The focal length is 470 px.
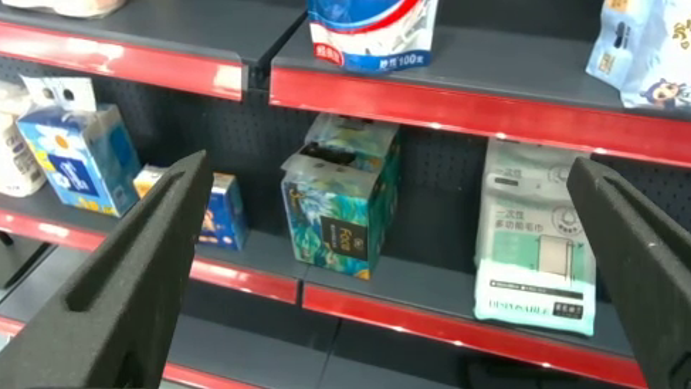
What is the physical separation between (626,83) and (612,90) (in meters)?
0.017

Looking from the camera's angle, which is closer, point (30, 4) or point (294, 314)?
point (30, 4)

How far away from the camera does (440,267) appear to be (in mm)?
777

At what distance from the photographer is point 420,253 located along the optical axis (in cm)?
79.5

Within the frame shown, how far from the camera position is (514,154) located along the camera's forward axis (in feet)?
2.573

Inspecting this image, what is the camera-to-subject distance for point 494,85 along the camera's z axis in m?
0.454

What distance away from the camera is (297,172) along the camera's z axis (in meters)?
0.653

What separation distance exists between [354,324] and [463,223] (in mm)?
389

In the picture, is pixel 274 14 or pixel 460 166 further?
pixel 460 166

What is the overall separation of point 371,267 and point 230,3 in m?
0.430

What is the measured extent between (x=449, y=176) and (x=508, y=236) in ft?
0.657

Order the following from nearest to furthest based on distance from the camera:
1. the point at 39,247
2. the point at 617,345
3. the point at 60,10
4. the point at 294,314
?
1. the point at 60,10
2. the point at 617,345
3. the point at 294,314
4. the point at 39,247

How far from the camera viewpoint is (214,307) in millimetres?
1096

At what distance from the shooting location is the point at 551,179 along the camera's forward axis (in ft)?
2.495

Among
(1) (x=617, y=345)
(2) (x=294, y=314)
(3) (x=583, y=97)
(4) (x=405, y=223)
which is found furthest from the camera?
(2) (x=294, y=314)

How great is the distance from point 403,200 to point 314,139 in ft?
0.809

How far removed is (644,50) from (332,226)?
1.437 ft

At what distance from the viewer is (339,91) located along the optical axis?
485 mm

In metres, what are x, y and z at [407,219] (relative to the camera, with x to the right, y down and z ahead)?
(0.115, 0.045, 0.847)

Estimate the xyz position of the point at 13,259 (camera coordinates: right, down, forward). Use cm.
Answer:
(-89.0, 17.4, 128.7)

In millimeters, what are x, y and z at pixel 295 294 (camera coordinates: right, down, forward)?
(-78, 161, 758)

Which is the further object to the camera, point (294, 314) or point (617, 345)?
point (294, 314)

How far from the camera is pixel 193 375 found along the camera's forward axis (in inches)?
38.22
